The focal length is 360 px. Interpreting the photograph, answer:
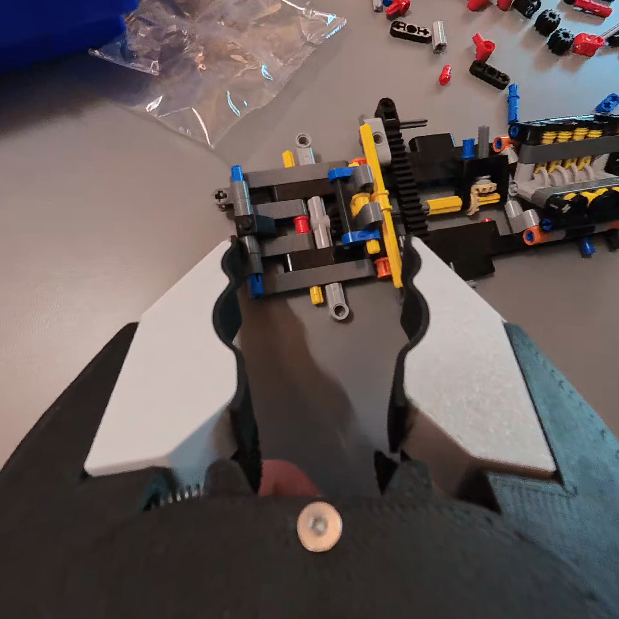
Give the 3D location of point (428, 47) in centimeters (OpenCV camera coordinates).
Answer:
(6.9, -15.3, 19.0)

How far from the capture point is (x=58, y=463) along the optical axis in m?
0.07

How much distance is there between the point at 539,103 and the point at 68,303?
25.8 centimetres

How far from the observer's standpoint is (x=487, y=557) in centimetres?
4.9

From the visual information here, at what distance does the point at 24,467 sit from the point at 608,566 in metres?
0.09

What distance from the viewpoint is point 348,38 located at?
0.19m

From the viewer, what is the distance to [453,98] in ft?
0.61

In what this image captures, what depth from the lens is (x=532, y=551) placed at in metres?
0.05

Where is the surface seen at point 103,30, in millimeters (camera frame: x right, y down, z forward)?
(-98, -134, 162)

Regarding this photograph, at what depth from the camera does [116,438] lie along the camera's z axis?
2.68 inches

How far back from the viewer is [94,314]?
15.0 cm

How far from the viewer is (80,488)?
0.202 ft

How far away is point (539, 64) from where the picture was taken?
195 mm

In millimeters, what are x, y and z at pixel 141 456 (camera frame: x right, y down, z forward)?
(-28, 24, 65)

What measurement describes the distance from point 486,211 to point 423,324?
0.11m

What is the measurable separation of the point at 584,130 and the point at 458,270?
83 millimetres
